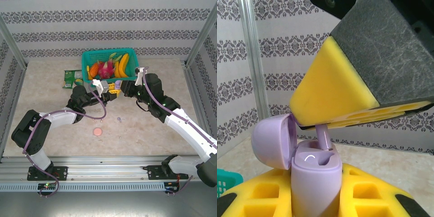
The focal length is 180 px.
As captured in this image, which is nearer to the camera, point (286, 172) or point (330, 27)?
point (286, 172)

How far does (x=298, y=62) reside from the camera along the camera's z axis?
2.181ft

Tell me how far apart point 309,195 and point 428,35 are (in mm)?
78

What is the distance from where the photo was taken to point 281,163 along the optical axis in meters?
0.063

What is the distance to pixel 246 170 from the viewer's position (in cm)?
50.6

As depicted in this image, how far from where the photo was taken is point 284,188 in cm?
6.4

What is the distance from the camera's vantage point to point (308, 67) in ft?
2.163

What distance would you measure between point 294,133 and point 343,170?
0.030 metres

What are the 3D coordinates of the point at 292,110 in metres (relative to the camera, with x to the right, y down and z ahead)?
(-0.016, 0.001, 0.088)

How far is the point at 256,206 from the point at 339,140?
68.0 centimetres

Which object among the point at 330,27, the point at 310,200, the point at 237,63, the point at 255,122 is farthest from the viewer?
the point at 255,122

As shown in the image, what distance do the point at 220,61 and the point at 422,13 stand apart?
62.9 centimetres

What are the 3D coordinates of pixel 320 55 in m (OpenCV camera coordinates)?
(-0.002, -0.022, 0.075)

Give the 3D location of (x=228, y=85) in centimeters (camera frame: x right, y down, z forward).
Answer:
(-33.8, -8.1, 59.6)

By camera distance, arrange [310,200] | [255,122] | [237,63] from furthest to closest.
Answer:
[255,122] > [237,63] > [310,200]

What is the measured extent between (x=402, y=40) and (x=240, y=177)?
0.358 meters

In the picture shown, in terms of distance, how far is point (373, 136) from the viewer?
0.676m

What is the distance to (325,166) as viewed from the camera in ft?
0.208

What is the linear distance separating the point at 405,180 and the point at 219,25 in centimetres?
70.9

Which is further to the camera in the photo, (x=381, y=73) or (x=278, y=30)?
(x=278, y=30)

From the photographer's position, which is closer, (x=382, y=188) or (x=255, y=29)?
(x=382, y=188)

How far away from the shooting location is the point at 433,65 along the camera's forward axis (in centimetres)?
6.9

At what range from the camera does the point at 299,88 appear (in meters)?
0.084
